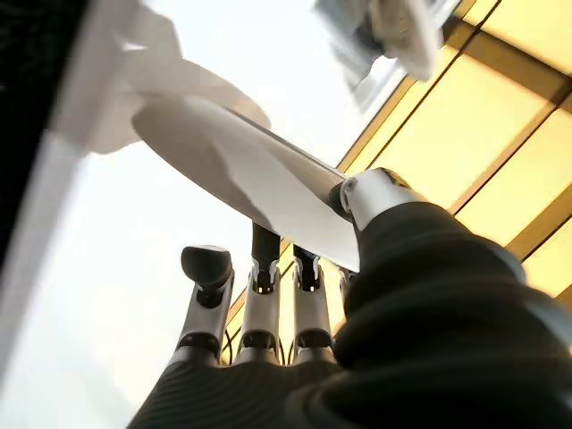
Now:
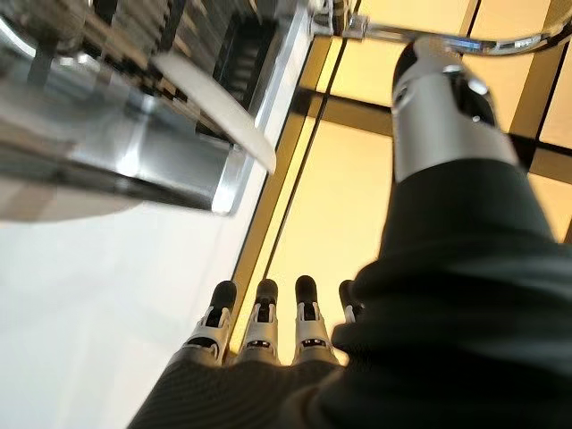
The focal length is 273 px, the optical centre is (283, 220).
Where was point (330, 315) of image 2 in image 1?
hidden
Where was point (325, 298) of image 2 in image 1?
hidden
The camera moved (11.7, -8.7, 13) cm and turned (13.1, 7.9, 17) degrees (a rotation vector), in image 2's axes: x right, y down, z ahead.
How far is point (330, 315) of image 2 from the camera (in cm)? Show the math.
In image 1: hidden, so can't triangulate
Depth by eye ~ 59.7 cm
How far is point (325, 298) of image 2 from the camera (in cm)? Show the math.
In image 1: hidden, so can't triangulate
Depth by eye ~ 59.9 cm
